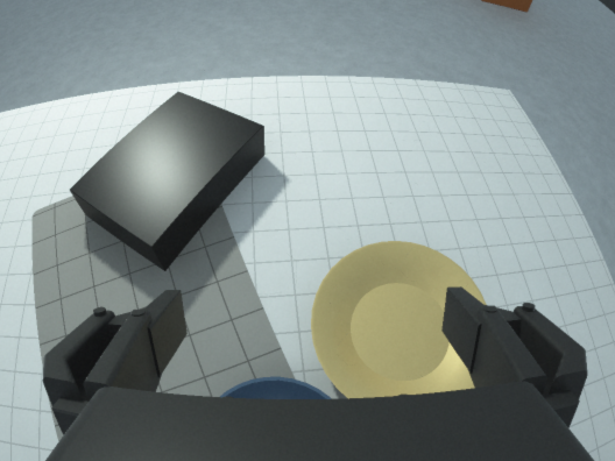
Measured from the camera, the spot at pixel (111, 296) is 34.5 centimetres away.
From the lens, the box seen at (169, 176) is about 36.7 centimetres away.
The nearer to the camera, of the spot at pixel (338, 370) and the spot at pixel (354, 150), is the spot at pixel (338, 370).
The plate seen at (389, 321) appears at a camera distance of 34.8 centimetres.
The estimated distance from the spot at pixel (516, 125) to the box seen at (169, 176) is 52.1 centimetres.
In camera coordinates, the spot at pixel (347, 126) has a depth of 49.5 centimetres.
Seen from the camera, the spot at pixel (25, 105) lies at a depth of 141.1 centimetres.
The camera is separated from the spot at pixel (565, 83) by 181.2 centimetres.
